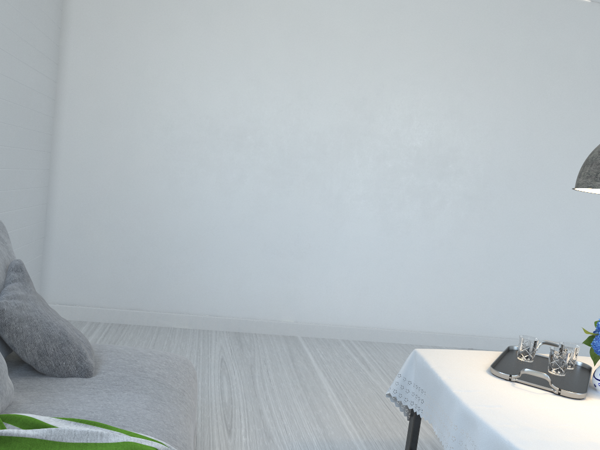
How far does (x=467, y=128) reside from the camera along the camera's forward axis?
201 inches

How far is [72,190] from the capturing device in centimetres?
454

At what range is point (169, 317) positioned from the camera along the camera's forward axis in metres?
4.79

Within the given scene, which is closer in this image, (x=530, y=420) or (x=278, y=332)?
(x=530, y=420)

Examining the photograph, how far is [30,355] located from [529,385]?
2.11 m

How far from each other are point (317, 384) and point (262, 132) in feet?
7.51

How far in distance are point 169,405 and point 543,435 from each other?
56.5 inches

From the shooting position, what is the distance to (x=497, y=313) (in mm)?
5413

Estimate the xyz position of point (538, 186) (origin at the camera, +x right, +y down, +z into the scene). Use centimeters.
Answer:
(245, -49, 533)

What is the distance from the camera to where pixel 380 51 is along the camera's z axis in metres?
4.87

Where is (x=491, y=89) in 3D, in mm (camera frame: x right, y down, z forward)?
(1883, -1428, 5113)

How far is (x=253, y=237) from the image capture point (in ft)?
16.0

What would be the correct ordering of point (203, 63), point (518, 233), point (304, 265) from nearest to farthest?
point (203, 63)
point (304, 265)
point (518, 233)

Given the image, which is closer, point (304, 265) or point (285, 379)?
point (285, 379)

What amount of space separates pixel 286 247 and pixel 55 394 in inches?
120

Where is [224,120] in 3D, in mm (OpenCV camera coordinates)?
(-681, -1025, 4696)

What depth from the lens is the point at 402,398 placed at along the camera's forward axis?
8.21 feet

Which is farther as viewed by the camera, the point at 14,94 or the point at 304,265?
the point at 304,265

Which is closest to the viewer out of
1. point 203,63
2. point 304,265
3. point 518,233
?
point 203,63

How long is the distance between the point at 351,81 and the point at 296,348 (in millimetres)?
2514

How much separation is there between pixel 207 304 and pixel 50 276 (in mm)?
1401

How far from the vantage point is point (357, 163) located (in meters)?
4.96

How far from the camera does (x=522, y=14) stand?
5.08 meters
